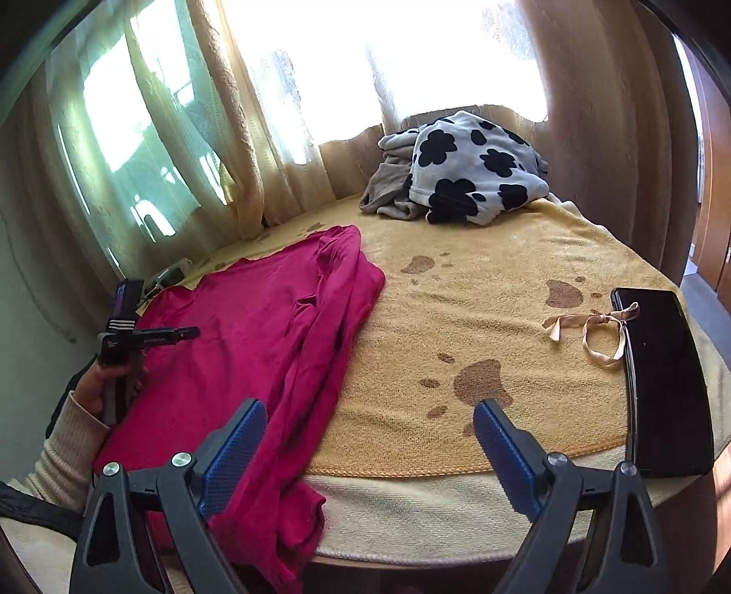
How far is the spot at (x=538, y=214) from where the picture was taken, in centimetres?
32.3 cm.
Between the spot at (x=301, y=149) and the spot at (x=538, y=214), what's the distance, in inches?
20.2 in.
